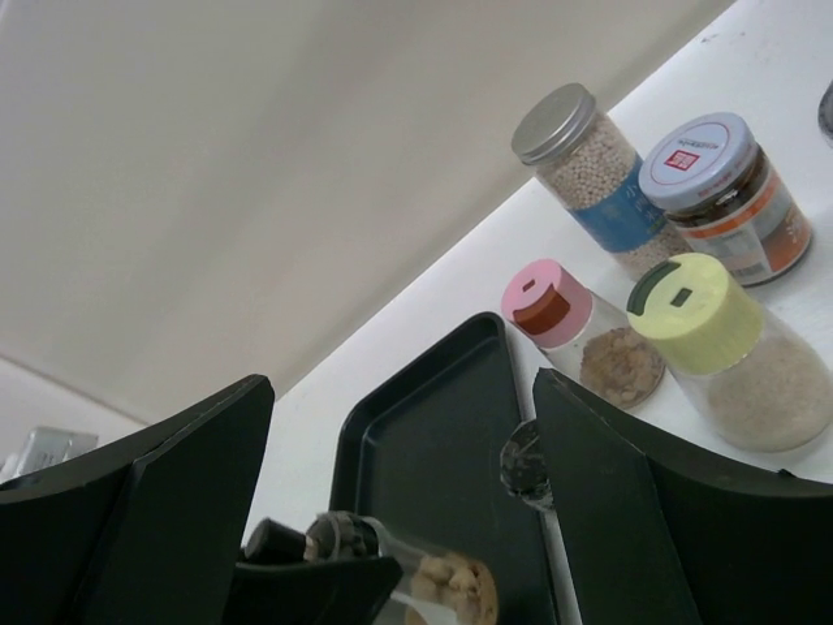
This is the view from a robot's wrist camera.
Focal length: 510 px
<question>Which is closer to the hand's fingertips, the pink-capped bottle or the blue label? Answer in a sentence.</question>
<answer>The pink-capped bottle is nearest.</answer>
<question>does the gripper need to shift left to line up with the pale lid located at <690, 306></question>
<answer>nope</answer>
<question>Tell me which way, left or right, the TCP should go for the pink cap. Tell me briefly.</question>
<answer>Right, judging by the image.</answer>
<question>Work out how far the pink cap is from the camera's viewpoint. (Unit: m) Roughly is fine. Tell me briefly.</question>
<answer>Looks like 0.30 metres.</answer>
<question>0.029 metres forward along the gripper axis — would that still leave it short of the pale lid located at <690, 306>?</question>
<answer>yep</answer>
